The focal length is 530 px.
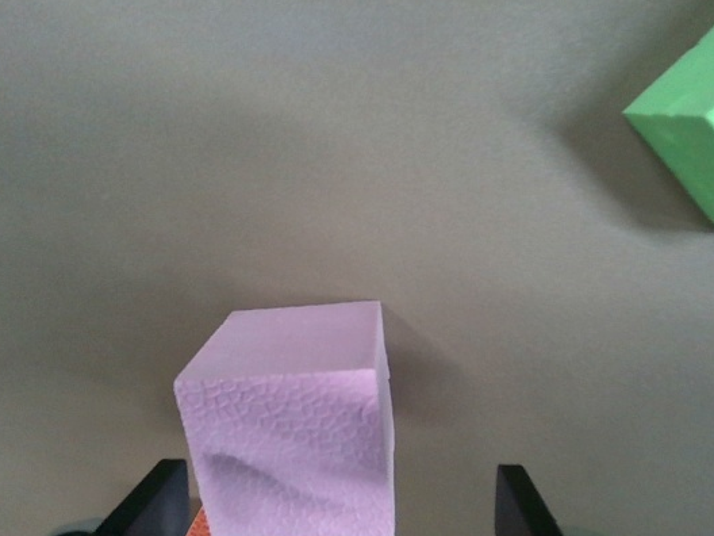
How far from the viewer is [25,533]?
0.800ft

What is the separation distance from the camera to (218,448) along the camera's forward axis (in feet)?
0.500

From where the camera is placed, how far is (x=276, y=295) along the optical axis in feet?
0.671

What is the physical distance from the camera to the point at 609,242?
0.191 m

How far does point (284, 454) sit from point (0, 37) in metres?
0.172

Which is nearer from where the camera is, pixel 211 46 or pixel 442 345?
pixel 211 46

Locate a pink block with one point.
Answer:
[294, 429]

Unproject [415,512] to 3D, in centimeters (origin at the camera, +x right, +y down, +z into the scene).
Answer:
(2.6, 10.9, 22.7)

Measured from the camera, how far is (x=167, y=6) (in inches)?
7.15

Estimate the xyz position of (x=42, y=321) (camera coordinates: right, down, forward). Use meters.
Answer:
(-0.127, 0.022, 0.215)

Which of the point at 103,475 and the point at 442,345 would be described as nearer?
the point at 442,345

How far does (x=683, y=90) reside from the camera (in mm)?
148

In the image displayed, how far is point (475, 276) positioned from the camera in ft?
0.648

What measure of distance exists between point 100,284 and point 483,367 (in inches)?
6.10

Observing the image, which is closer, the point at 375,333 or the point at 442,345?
the point at 375,333

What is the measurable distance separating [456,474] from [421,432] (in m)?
0.026

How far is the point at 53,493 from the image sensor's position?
9.32 inches

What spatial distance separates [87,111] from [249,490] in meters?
0.143
